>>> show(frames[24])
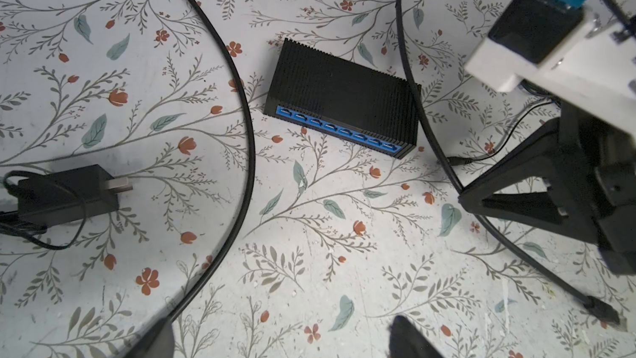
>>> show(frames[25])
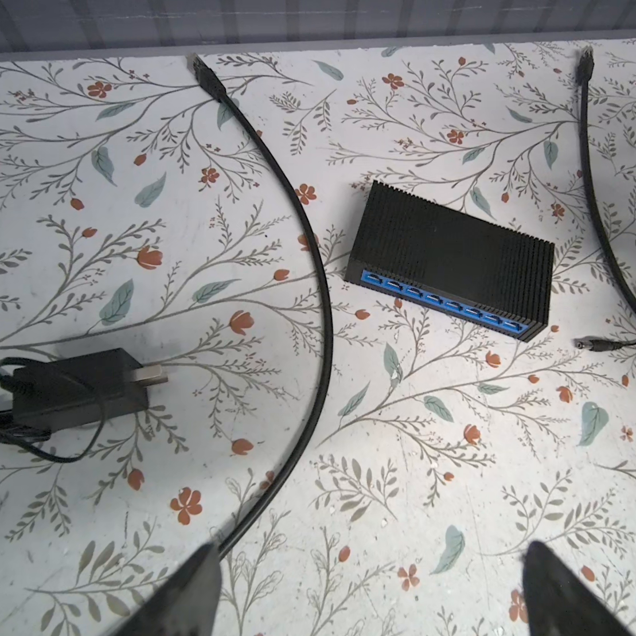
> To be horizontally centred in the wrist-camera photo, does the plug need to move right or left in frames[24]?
right
